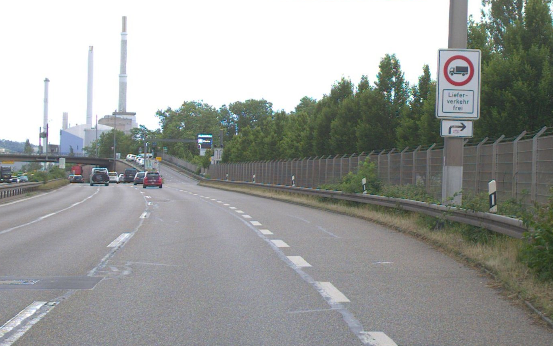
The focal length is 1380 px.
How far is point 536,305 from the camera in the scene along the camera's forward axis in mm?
15436

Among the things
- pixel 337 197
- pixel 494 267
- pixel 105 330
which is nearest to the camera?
pixel 105 330

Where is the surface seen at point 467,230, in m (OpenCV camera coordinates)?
(3.68, 1.10, 26.59)

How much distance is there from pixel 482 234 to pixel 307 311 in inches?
500

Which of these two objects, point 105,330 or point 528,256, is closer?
point 105,330

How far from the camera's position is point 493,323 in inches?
544

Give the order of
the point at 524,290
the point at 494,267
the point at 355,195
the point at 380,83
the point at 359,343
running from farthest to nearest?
the point at 380,83
the point at 355,195
the point at 494,267
the point at 524,290
the point at 359,343

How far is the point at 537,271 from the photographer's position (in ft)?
61.4

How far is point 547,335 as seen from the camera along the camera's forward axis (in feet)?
42.4

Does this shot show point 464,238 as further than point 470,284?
Yes

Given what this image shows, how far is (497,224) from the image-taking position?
2531 centimetres

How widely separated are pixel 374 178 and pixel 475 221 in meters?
22.6

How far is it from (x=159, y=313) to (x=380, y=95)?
51.8 metres

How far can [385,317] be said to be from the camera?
568 inches

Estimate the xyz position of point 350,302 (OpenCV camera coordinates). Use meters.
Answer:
(0.86, 1.50, 16.14)

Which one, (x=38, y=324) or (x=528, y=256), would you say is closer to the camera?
(x=38, y=324)

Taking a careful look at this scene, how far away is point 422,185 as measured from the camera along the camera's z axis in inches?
1620

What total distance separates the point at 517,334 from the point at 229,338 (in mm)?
2714

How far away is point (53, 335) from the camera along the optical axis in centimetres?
1282

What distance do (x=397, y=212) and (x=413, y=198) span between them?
3.87m

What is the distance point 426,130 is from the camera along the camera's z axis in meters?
57.4

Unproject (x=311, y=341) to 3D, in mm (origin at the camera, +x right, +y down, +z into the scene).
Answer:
(313, 1506, 12407)

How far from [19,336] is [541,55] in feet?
102
